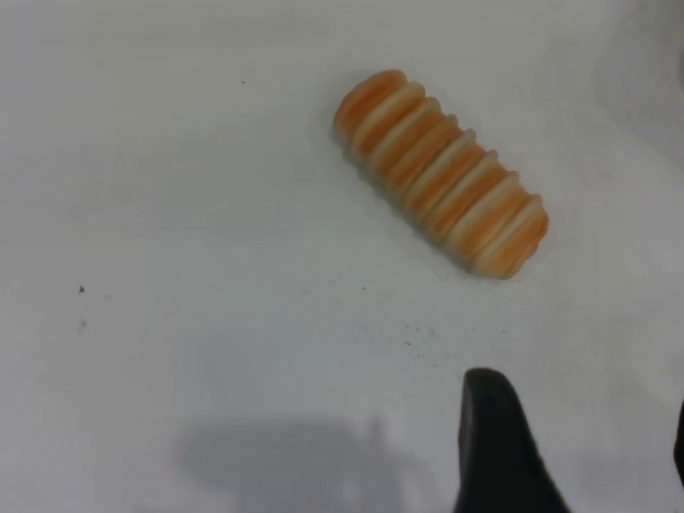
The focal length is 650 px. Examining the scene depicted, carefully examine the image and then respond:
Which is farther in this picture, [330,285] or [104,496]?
[330,285]

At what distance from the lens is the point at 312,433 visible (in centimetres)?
33.5

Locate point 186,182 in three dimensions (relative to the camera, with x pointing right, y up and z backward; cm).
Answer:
(-9.3, 4.7, -37.4)

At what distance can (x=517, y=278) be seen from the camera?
37.5 cm

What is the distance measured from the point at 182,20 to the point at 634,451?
36.2 centimetres

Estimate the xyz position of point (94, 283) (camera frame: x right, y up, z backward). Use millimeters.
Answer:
(-135, -11, -349)

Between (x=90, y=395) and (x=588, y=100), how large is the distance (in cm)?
34.1

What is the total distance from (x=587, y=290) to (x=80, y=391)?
0.915 ft

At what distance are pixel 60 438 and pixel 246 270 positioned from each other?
123mm

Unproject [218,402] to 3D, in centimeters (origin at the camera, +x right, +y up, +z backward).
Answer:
(-6.7, -7.1, -33.5)

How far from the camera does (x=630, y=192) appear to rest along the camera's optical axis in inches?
15.81

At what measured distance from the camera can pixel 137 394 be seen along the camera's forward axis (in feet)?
1.091

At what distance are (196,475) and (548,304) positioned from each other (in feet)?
0.690

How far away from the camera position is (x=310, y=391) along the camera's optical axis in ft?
1.121

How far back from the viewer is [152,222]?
0.364 m

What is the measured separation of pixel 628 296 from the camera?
37.9 cm

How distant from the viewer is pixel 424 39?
0.424 m

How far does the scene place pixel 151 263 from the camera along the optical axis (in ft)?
1.169

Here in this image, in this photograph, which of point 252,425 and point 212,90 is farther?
point 212,90

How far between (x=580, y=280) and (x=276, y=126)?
0.200 m

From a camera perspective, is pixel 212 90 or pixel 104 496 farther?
pixel 212 90
